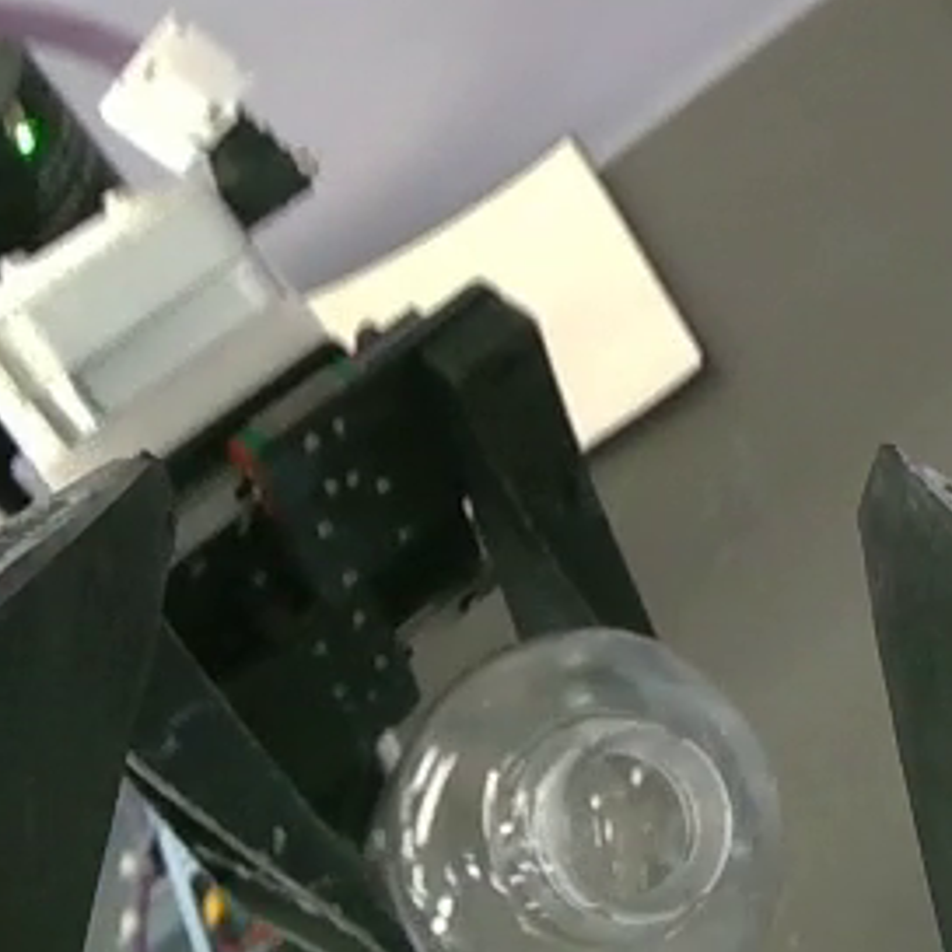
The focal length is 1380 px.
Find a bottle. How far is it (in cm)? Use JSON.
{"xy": [579, 855], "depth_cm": 21.4}
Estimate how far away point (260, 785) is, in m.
0.249
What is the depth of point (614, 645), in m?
0.239
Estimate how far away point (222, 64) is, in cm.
23.2
